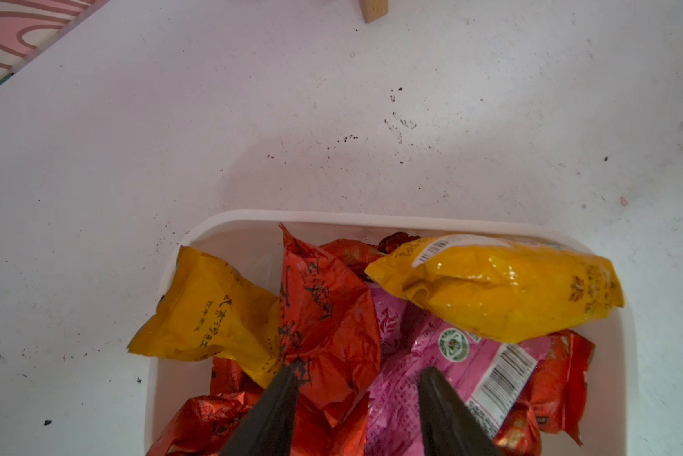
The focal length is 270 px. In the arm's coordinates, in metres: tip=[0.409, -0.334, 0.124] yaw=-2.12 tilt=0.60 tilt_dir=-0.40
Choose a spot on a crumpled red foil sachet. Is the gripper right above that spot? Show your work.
Crumpled red foil sachet: pixel (328, 318)
Spot straight below the gripper: (362, 358)
Offset right in the image ≈ -0.015 m
Offset up in the image ≈ 0.015 m
Image right, in the arm's axes = (cos(yaw), sin(yaw)) = (cos(-2.12), sin(-2.12)) = (-0.522, -0.853)
Image up, in the arm's axes = (-sin(yaw), cos(yaw)) = (0.853, -0.522)
Move = offset right · image right + offset up · image up = -0.015 · (-0.522, -0.853) + 0.015 · (0.853, -0.522) = (0.021, 0.005) m
Target = tip + move = (0.409, -0.334) + (0.021, 0.005) = (0.430, -0.329) m
Distance to move = √(0.021² + 0.005²) = 0.022 m
Lined up (within 0.02 m)? 0.022 ≥ 0.02, so no
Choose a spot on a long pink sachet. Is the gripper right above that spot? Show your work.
Long pink sachet: pixel (456, 356)
Spot straight below the gripper: (362, 358)
Offset right in the image ≈ 0.043 m
Offset up in the image ≈ -0.002 m
Image right, in the arm's axes = (cos(yaw), sin(yaw)) = (cos(-2.12), sin(-2.12)) = (-0.522, -0.853)
Image up, in the arm's axes = (-sin(yaw), cos(yaw)) = (0.853, -0.522)
Move = offset right · image right + offset up · image up = 0.043 · (-0.522, -0.853) + (-0.002) · (0.853, -0.522) = (-0.024, -0.036) m
Target = tip + move = (0.409, -0.334) + (-0.024, -0.036) = (0.385, -0.370) m
Distance to move = √((-0.024)² + (-0.036)²) = 0.043 m
Lined up (within 0.02 m)? 0.043 ≥ 0.02, so no
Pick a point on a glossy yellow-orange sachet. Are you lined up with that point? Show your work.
Glossy yellow-orange sachet: pixel (493, 291)
Spot straight below the gripper: (362, 358)
Offset right in the image ≈ 0.049 m
Offset up in the image ≈ 0.029 m
Image right, in the arm's axes = (cos(yaw), sin(yaw)) = (cos(-2.12), sin(-2.12)) = (-0.522, -0.853)
Image up, in the arm's axes = (-sin(yaw), cos(yaw)) = (0.853, -0.522)
Move = offset right · image right + offset up · image up = 0.049 · (-0.522, -0.853) + 0.029 · (0.853, -0.522) = (-0.001, -0.057) m
Target = tip + move = (0.409, -0.334) + (-0.001, -0.057) = (0.408, -0.391) m
Distance to move = √((-0.001)² + (-0.057)²) = 0.057 m
Lined up (within 0.02 m)? 0.057 ≥ 0.02, so no
